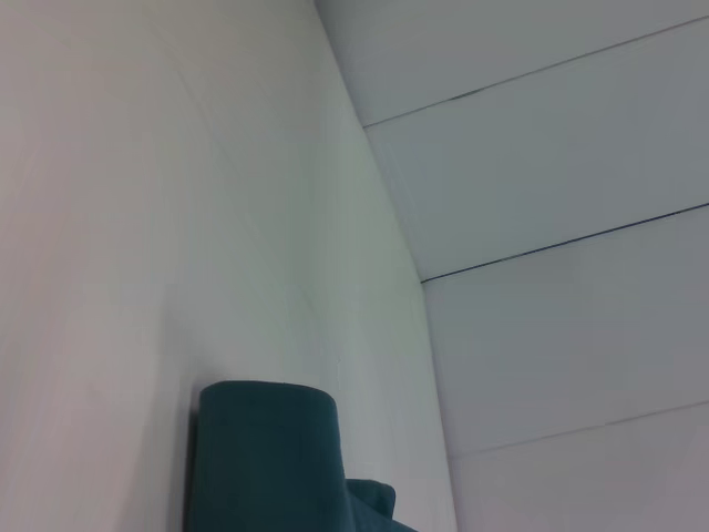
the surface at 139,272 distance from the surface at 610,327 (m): 0.973
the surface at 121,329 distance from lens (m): 0.270
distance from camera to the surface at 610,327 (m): 1.112
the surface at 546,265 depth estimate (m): 1.230
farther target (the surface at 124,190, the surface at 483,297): surface at 483,297
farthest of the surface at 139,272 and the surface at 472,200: surface at 472,200
